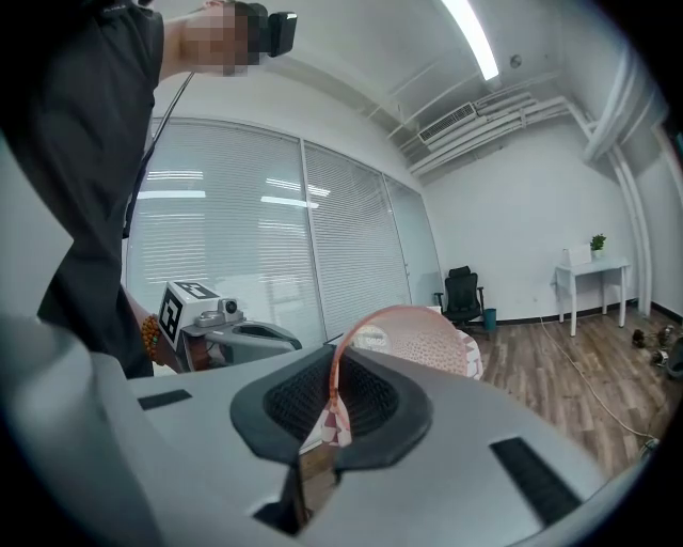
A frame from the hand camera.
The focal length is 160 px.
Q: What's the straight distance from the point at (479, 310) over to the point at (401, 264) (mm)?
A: Approximately 1392 millimetres.
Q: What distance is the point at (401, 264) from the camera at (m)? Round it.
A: Approximately 1.74 metres.
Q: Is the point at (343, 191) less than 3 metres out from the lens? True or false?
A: True.
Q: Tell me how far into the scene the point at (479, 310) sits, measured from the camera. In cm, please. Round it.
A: Approximately 180 centimetres.
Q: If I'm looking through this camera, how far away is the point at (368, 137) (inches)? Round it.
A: Approximately 75 inches.
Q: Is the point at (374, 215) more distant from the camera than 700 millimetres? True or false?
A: True.
